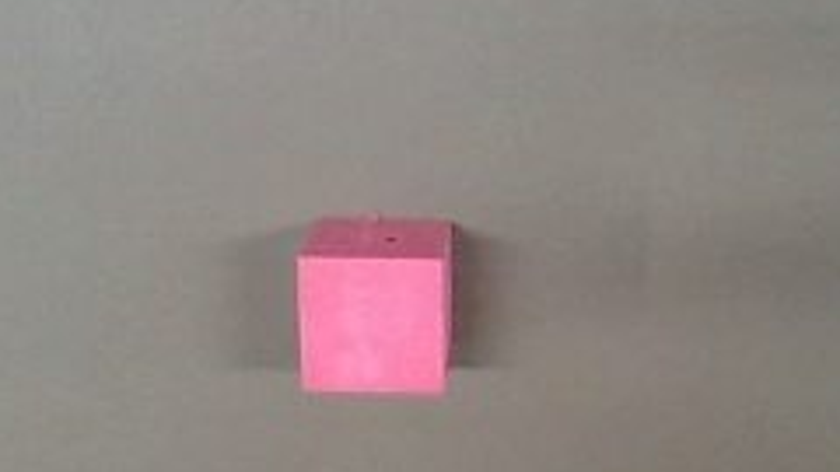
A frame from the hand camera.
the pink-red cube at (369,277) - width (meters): 0.062
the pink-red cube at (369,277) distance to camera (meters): 0.552
